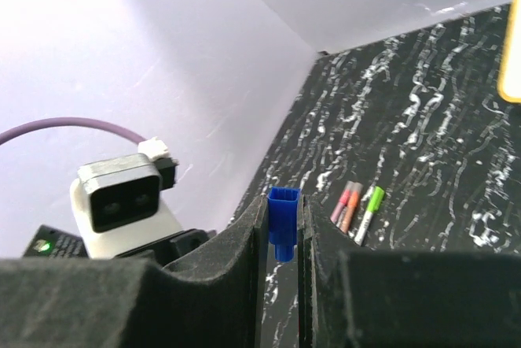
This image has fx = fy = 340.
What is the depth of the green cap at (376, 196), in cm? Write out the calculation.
Real span ≈ 3.9 cm
Endpoints: (371, 211), (380, 187)
Span in the image = √((380 − 371)² + (211 − 187)²) = 26 px
Distance from the camera = focal length × real span ÷ span in the image = 340 × 3.9 ÷ 26 = 51.0 cm
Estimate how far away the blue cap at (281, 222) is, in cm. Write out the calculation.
Real span ≈ 3.3 cm
Endpoints: (279, 260), (284, 187)
Span in the image = √((284 − 279)² + (260 − 187)²) = 73 px
Distance from the camera = focal length × real span ÷ span in the image = 340 × 3.3 ÷ 73 = 15.4 cm
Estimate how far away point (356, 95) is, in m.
0.71
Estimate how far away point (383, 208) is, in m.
0.50
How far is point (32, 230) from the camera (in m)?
0.63
